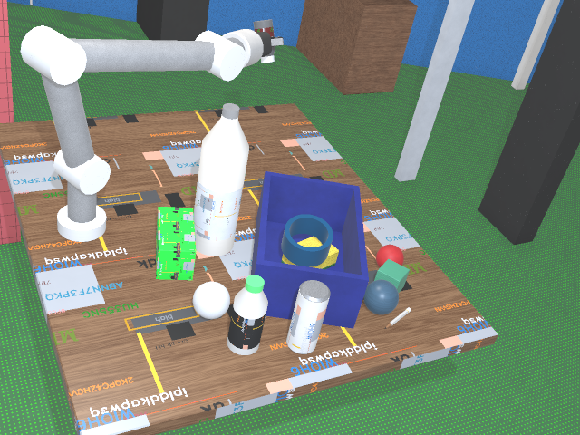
> Next: the bottle at column 220, row 184 or the point at column 46, row 52, which is closer to the camera?
The point at column 46, row 52
> Next: the ball at column 211, row 300 or the point at column 534, row 162, which is closer to the camera?
The ball at column 211, row 300
> Next: the point at column 99, row 63 or the point at column 347, row 252, which is closer to the camera?
The point at column 99, row 63
> Next: the point at column 551, row 122 or the point at column 371, row 394, which is closer to the camera?
The point at column 371, row 394
